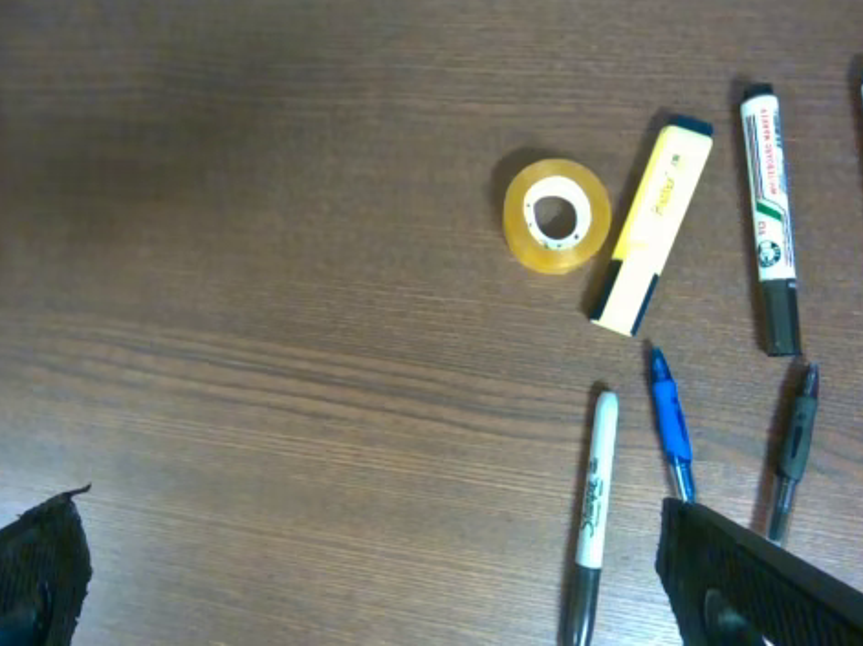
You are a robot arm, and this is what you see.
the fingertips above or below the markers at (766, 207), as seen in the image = below
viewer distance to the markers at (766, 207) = 0.292 m
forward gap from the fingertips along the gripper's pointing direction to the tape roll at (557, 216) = 0.243 m
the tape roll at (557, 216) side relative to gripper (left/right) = right
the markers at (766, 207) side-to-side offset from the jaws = 0.191 m to the right
